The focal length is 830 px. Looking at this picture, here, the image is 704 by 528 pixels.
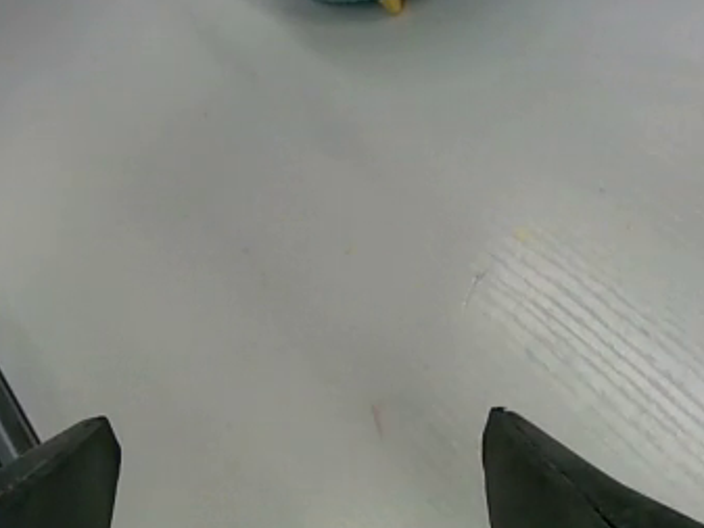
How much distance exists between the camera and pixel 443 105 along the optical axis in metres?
0.344

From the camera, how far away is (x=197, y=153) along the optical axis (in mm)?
392

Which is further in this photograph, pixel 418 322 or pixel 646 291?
pixel 418 322

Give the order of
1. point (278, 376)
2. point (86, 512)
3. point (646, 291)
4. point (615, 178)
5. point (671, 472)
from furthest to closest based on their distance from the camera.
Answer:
1. point (278, 376)
2. point (615, 178)
3. point (646, 291)
4. point (671, 472)
5. point (86, 512)

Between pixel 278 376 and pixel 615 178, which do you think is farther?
pixel 278 376

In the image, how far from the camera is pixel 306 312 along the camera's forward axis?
0.334m

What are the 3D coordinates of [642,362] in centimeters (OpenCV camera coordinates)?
(9.5, 3.3, 27.3)

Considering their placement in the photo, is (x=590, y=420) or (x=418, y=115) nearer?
(x=590, y=420)

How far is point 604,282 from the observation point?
0.944ft

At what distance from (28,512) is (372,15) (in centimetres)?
31.4

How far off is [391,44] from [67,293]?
191 millimetres

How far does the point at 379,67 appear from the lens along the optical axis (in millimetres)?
365

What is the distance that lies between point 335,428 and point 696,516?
0.128m

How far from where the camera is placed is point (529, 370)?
0.942 ft

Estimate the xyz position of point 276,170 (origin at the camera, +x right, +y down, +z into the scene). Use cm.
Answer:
(-3.3, -4.1, 36.8)

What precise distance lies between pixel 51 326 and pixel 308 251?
0.456ft

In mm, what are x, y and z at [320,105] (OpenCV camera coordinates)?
(-14, -70, 372)

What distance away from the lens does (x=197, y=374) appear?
344 millimetres

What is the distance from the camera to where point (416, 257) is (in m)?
0.322

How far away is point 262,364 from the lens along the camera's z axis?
1.093ft

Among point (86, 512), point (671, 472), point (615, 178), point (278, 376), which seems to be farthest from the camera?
point (278, 376)

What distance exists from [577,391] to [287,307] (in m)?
0.122

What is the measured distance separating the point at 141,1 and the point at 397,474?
0.986 ft
